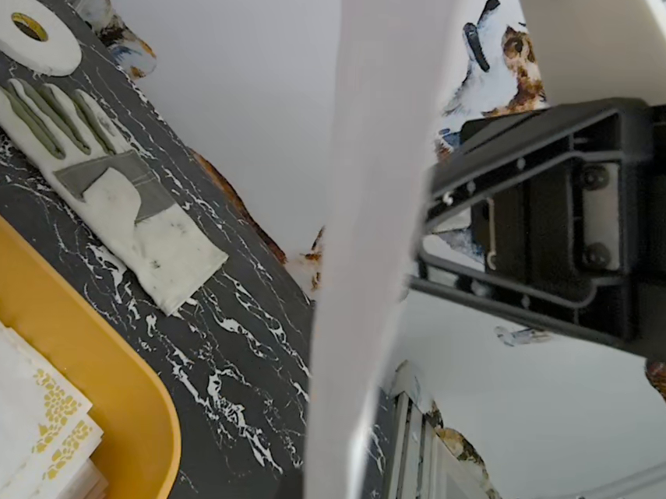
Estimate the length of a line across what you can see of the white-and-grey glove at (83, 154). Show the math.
Actual size ≈ 25.3 cm
Opposite edges: (20, 80), (198, 288)
Size in the image = sqrt((198 - 20)^2 + (288 - 80)^2) = 274 px
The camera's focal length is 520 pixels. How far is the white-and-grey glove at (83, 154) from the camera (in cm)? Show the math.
Distance = focal length * actual size / size in the image = 520 * 25.3 / 274 = 48.0 cm
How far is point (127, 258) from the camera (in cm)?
46.2
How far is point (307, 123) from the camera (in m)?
0.700
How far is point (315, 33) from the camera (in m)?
0.676
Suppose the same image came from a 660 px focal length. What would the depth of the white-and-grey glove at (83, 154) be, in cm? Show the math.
Distance = focal length * actual size / size in the image = 660 * 25.3 / 274 = 60.9 cm
